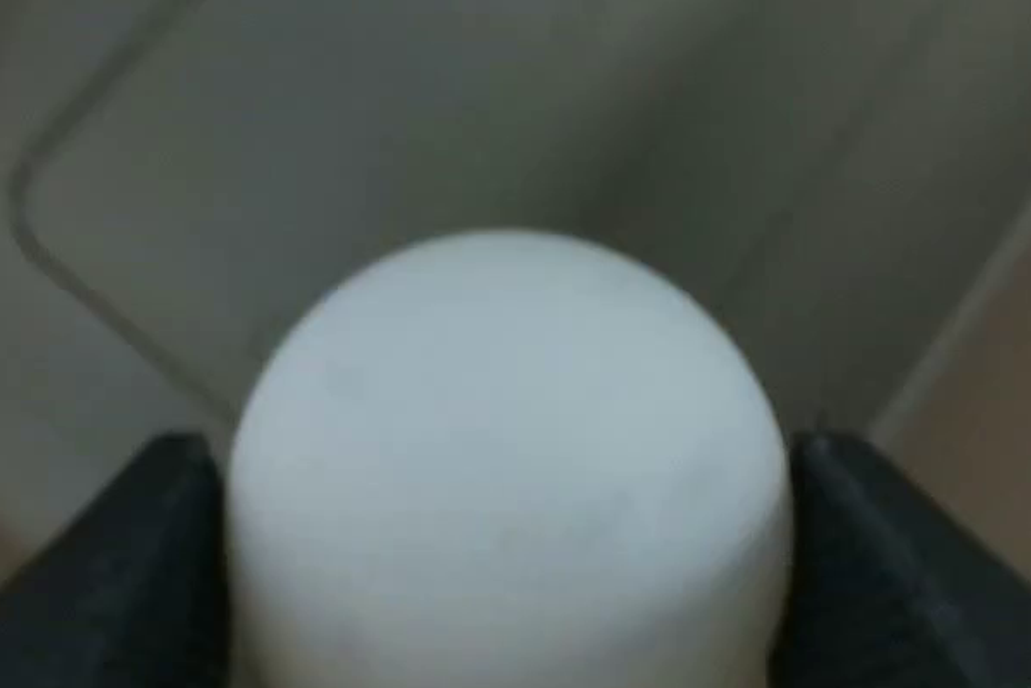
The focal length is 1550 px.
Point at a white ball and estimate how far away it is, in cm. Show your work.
Location: (511, 514)
Endpoints: (228, 495), (787, 495)
Apparent size = 787 - 228 = 559 px
Actual size: about 3.8 cm
Depth = focal length * actual size / apparent size = 1550 * 3.8 / 559 = 10.5 cm
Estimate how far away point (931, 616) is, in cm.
8.8
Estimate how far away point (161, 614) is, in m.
0.097
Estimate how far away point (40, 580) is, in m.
0.092
